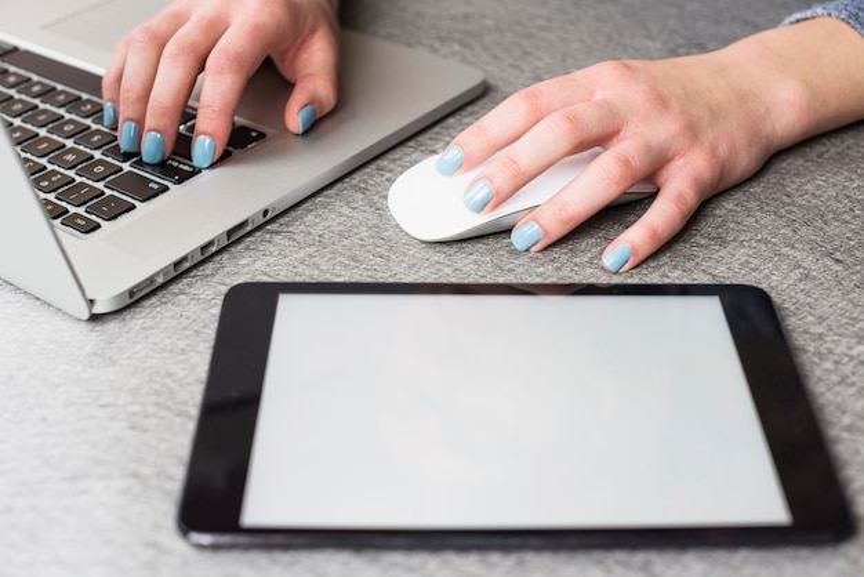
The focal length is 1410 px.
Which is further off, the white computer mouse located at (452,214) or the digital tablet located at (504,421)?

The white computer mouse is further away.

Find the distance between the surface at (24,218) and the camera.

That's 47.7 cm.

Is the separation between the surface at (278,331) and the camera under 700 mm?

yes

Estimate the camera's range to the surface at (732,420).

Close to 45.9 cm.

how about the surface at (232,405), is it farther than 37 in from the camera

no

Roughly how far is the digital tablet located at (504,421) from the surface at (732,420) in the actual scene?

Around 7.4 cm.

